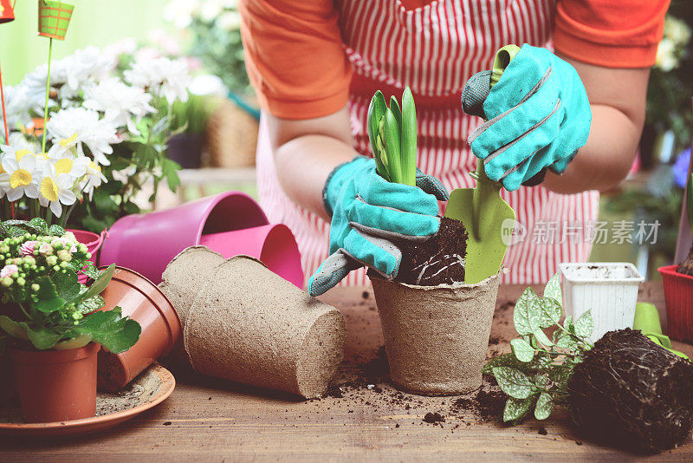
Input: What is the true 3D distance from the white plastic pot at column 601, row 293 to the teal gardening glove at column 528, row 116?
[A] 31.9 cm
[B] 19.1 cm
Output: B
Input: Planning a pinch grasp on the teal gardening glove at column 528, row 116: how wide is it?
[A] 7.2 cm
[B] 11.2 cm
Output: B
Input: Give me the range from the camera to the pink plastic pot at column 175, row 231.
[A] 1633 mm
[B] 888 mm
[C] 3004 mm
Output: B
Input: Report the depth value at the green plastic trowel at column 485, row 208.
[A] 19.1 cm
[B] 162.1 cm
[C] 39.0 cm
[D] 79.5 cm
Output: D
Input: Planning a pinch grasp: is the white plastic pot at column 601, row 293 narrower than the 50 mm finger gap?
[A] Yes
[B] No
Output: B
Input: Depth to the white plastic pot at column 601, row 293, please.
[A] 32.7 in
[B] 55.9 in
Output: A
